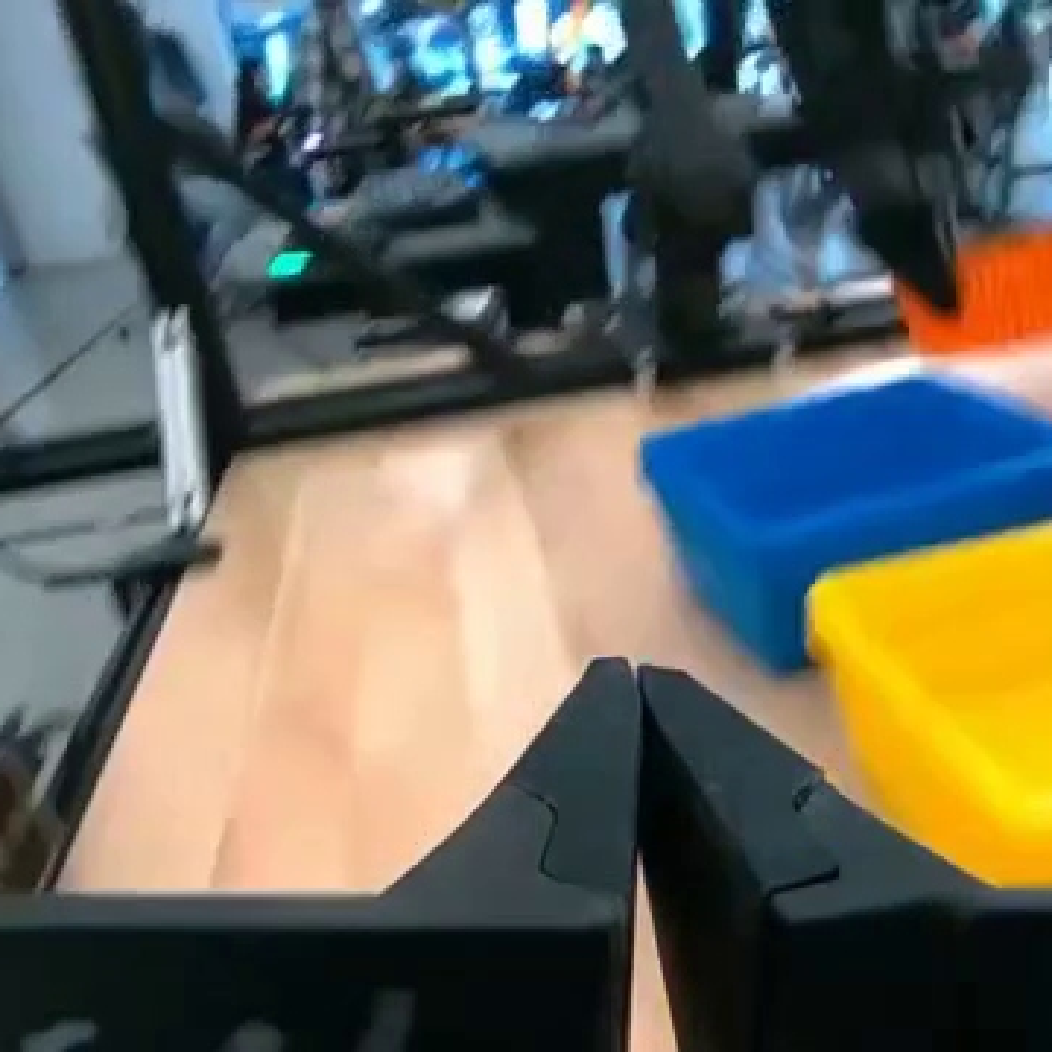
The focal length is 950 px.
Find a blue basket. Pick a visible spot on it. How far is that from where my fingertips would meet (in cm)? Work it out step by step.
Where the fingertips would meet: at (643, 695), depth ≈ 10.9 cm
Blue basket: at (822, 483), depth ≈ 45.3 cm
Forward = object depth − fingertip depth = 45.3 − 10.9 = 34.4 cm
Right of the fingertips ≈ 11.9 cm
Down from the fingertips ≈ -4.2 cm
Straight-line distance = √(forward² + right² + down²) = √(34.4² + 11.9² + (-4.2)²) = 36.6 cm
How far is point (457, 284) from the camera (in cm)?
100.6
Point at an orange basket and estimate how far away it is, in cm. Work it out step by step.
Location: (1047, 279)
Opposite edges: (1015, 231), (1035, 334)
Span in pixels = √((1035 − 1015)² + (334 − 231)²) = 105 px
Physical span ≈ 5.4 cm
Distance from the camera = focal length × physical span ÷ span in pixels = 950 × 5.4 ÷ 105 = 48.9 cm
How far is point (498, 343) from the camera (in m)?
0.690
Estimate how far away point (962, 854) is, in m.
0.234
